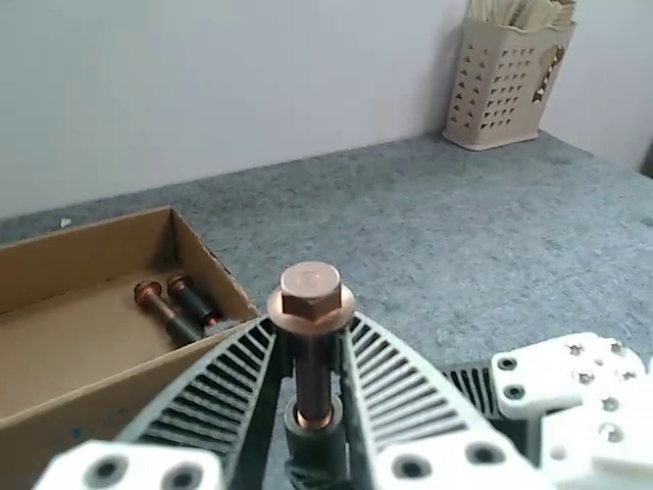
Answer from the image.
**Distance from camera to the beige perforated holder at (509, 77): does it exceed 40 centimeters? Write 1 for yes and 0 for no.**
1

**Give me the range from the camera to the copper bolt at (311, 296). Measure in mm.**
109 millimeters

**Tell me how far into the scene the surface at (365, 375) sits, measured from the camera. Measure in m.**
0.098 meters

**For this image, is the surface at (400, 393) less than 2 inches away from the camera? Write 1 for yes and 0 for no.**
0

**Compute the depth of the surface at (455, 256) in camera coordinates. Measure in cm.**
42.2 centimeters

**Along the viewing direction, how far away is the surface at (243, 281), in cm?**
37.4 centimeters

